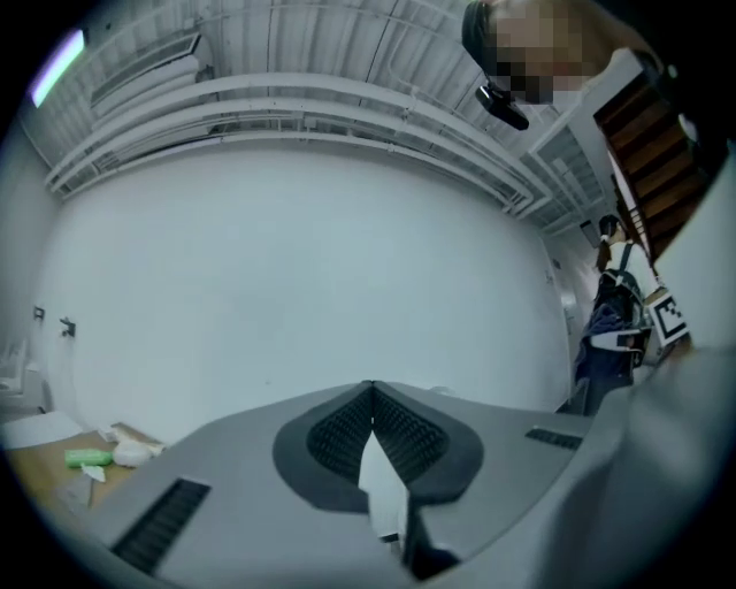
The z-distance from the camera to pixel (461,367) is 83.3 centimetres.
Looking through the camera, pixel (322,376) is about 65.5 centimetres away.
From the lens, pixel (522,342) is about 104.7 centimetres away.
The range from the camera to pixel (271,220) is 78.6 centimetres.
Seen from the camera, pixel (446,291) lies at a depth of 94.5 centimetres.
